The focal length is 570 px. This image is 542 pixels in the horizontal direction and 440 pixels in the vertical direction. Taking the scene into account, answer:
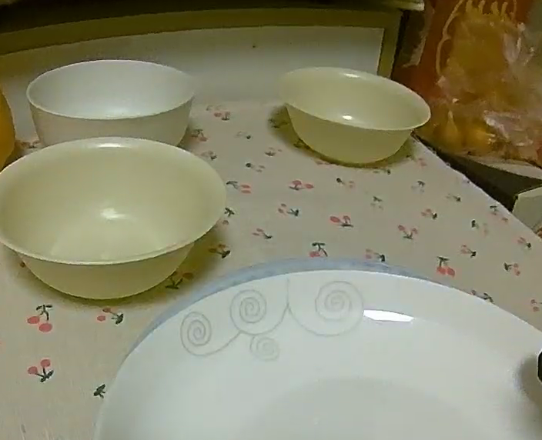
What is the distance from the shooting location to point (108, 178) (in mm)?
303

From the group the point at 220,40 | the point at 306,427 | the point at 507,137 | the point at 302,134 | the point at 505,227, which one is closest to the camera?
the point at 306,427

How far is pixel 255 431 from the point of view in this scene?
188 millimetres

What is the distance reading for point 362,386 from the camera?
210 mm

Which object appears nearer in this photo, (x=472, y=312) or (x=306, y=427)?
(x=306, y=427)

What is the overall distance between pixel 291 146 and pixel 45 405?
279 millimetres

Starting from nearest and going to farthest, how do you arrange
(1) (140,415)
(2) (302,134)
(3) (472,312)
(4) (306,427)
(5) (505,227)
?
(1) (140,415) < (4) (306,427) < (3) (472,312) < (5) (505,227) < (2) (302,134)

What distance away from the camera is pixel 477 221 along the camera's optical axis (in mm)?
374

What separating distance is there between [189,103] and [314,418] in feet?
0.736

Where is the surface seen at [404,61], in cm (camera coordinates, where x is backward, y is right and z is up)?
(-72.7, 18.0, 21.3)

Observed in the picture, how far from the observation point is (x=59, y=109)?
0.376 m

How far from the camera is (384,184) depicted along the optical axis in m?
0.400

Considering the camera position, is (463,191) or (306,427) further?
(463,191)

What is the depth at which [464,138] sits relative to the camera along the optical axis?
67.0 cm

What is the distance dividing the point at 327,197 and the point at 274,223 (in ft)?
0.173

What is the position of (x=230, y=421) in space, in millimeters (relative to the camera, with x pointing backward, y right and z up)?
(-187, -13, -68)

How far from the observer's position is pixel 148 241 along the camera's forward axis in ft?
0.981

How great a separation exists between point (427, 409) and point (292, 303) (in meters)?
0.066

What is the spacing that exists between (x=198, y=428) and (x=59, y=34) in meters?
0.329

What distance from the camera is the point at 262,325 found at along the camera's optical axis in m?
0.212

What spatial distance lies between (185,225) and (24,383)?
0.366ft

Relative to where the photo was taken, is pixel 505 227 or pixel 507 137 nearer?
pixel 505 227

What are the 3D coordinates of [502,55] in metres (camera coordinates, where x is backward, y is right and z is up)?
(-0.662, 0.293, 0.216)
